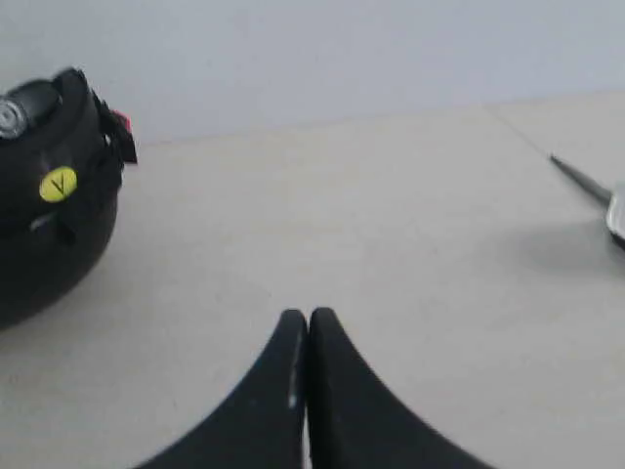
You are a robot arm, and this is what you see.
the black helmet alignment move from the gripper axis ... Left 15.7cm; up 0.2cm.
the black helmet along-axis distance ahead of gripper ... 21.2cm.
